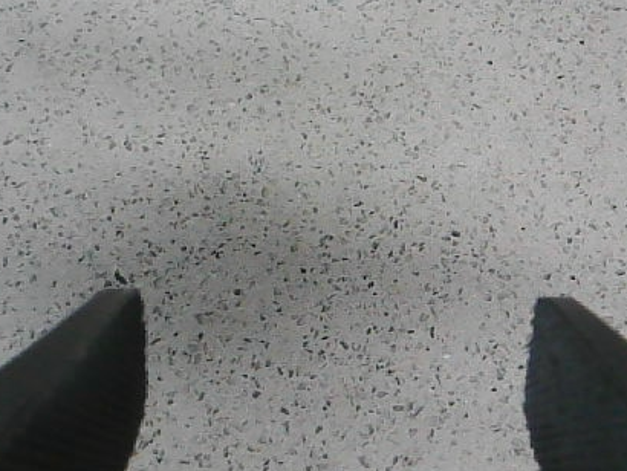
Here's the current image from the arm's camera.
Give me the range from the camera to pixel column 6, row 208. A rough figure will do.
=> approximately 27 cm
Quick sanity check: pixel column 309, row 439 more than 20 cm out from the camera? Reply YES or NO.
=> YES
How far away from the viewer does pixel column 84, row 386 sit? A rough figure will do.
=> approximately 9 cm
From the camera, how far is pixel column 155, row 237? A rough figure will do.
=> approximately 27 cm
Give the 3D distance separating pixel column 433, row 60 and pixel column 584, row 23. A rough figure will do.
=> approximately 7 cm
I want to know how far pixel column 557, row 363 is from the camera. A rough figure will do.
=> approximately 10 cm
